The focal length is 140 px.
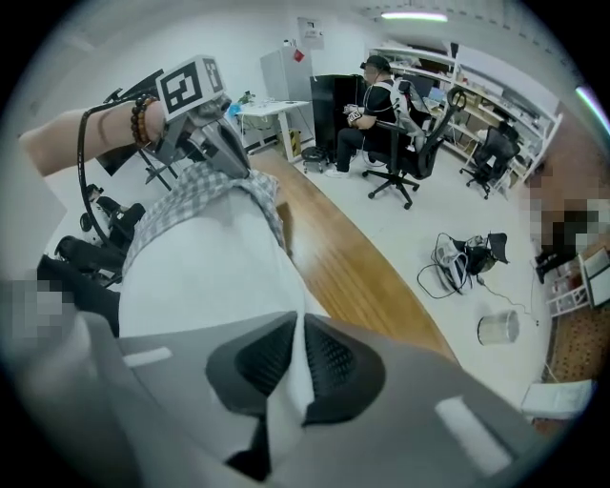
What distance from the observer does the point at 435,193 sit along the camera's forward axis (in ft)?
4.299

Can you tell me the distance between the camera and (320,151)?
1581mm

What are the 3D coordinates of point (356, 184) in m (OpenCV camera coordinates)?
(0.585, -0.631, 1.488)

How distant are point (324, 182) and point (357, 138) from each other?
1.932ft

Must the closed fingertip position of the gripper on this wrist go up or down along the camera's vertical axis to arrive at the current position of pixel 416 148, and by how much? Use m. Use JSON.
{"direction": "up", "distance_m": 0.766}

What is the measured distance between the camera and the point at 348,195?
1.407 m

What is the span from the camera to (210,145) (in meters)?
0.154

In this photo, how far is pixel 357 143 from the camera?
1134 millimetres

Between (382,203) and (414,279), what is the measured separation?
2.550 feet

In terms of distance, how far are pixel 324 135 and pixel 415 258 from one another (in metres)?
1.608

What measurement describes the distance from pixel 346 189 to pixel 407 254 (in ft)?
2.923

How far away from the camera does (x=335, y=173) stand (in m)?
1.574

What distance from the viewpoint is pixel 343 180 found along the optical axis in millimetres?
1546

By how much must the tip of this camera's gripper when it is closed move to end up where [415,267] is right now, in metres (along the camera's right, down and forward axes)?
(0.861, 0.148, 0.836)

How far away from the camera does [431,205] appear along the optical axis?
122.6cm

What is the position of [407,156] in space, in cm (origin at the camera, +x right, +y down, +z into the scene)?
(84.3, -69.0, 92.9)

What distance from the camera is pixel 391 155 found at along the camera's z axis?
0.967 meters

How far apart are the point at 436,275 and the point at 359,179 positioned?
1241mm

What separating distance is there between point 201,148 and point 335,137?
5.575ft

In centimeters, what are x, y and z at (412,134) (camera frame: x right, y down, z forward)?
(78.8, -77.7, 75.9)
